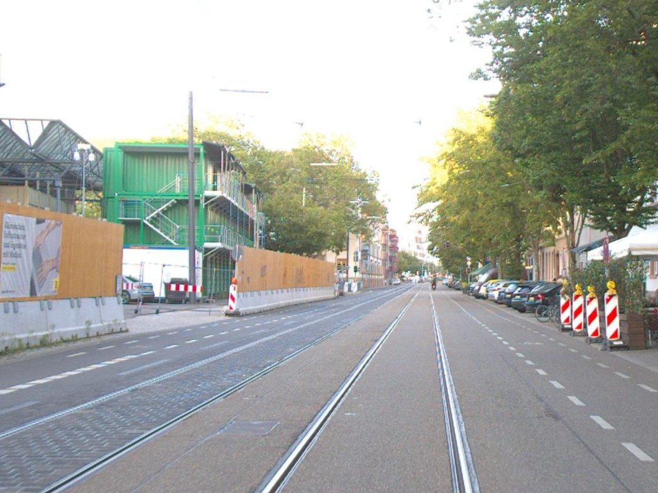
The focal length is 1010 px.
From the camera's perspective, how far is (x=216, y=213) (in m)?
65.4

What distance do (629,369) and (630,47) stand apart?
5.57 metres

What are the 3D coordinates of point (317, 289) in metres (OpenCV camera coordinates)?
(-0.85, 3.15, 77.42)

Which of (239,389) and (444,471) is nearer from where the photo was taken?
(444,471)

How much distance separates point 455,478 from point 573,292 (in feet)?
78.7

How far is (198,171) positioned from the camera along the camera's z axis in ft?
202

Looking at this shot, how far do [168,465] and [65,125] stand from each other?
155ft

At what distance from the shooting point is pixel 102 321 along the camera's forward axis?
28.7 m

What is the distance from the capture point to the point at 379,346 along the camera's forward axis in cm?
2351

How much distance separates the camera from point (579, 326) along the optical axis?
28686mm

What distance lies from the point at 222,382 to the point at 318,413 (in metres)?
4.18

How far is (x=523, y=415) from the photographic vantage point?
11.6 m

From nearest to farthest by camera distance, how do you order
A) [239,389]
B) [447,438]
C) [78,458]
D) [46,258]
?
[78,458]
[447,438]
[239,389]
[46,258]

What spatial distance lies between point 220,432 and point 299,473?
102 inches

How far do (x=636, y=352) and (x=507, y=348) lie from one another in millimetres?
2897

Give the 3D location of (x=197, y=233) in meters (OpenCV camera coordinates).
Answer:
(-7.76, -0.72, 61.54)

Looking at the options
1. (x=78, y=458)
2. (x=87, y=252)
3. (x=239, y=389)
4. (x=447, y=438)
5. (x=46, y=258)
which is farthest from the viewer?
(x=87, y=252)

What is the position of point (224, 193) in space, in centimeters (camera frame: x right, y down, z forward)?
(-594, -291, 5931)

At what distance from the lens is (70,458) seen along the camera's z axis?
8.92 meters

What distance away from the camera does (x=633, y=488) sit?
24.8 feet

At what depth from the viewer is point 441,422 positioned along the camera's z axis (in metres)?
10.8

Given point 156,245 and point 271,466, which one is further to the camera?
point 156,245
